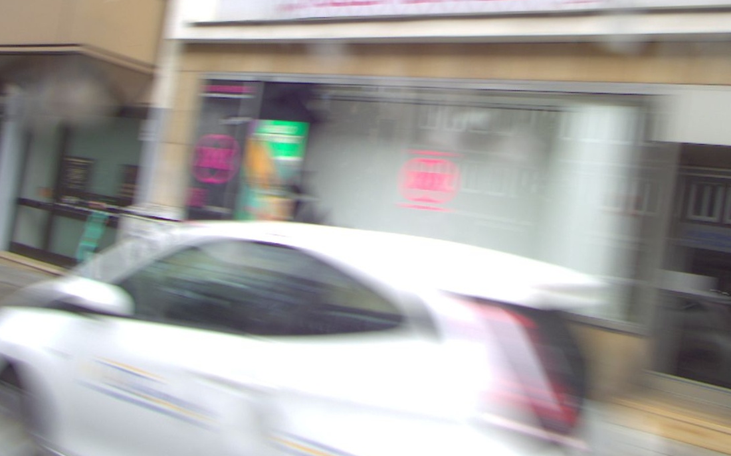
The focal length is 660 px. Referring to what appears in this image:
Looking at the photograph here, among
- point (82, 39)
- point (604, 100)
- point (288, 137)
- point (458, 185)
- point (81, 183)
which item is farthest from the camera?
point (81, 183)

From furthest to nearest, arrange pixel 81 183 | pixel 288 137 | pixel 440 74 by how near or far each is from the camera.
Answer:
1. pixel 81 183
2. pixel 288 137
3. pixel 440 74

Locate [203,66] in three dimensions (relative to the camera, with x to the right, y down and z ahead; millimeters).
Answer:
(-2081, -2013, 8560)

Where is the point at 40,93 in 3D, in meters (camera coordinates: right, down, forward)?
(-4.95, -1.98, 10.24)

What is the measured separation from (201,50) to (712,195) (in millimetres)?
6842

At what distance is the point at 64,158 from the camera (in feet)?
34.1

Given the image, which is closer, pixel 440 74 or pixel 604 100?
pixel 604 100

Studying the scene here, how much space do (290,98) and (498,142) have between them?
2479mm

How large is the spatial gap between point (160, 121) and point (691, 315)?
7.42 metres

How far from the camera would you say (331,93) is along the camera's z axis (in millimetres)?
8093

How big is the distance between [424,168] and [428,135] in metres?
0.37

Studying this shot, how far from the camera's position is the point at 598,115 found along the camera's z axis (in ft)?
19.1

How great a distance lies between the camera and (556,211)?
21.5 ft

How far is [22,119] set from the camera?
1095 cm

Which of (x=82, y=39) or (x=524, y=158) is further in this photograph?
(x=82, y=39)

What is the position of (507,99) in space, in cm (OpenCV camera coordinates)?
(148, -129, 676)

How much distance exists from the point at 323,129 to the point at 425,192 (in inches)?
66.7

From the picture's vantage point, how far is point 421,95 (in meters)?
7.23

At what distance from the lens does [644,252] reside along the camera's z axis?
5435mm

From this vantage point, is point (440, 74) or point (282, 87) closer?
point (440, 74)

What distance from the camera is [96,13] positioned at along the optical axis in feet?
27.5

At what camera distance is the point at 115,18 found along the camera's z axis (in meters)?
8.57

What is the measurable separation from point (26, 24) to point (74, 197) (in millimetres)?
2460
